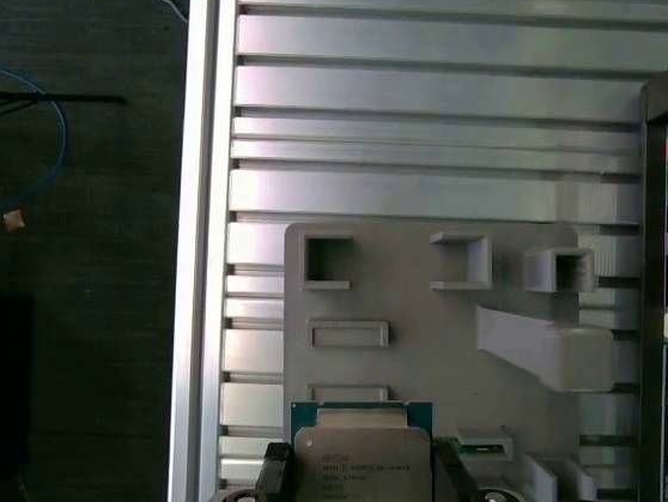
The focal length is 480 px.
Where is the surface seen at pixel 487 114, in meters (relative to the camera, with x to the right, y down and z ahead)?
(0.117, -0.104, 0.358)

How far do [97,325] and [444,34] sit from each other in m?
1.141

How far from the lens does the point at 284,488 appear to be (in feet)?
0.399

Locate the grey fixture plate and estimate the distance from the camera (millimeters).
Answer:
(417, 326), 345 millimeters

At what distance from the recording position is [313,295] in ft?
1.136

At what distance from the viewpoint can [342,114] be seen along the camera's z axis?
0.362m

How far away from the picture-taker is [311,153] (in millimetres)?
359

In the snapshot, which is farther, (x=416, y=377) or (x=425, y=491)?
(x=416, y=377)

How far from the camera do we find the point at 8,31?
1255mm

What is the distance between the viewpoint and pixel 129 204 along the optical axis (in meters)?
1.217

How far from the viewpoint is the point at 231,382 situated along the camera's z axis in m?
0.354

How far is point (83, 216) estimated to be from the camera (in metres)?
1.221

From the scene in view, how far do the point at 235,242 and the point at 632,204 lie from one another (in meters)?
0.303

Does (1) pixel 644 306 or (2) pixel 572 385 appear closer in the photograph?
(2) pixel 572 385

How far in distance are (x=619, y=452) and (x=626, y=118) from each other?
0.254 metres

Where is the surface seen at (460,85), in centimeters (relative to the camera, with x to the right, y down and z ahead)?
(9.6, -12.6, 35.9)

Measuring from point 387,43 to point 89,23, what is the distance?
3.930ft

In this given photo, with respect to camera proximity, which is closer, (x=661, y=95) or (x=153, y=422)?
(x=661, y=95)

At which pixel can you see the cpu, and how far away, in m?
(363, 477), 0.138 m
